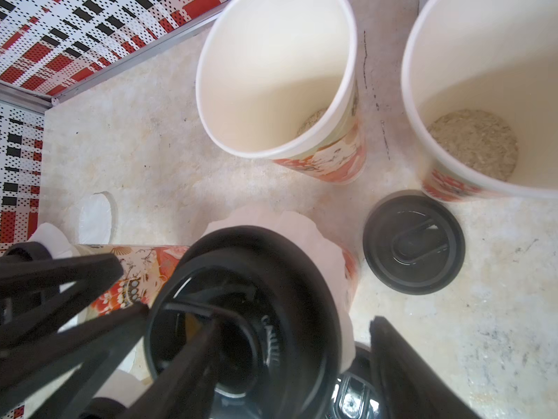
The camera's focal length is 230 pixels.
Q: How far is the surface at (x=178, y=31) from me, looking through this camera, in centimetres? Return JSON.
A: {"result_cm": 43.4}
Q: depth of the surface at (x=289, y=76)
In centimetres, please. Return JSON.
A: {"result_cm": 17.6}
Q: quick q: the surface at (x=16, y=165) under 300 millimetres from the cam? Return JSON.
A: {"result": false}
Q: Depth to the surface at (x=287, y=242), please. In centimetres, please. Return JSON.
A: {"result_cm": 10.0}
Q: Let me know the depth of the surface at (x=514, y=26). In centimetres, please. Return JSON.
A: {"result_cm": 9.7}
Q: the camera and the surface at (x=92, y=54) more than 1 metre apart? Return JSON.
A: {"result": false}
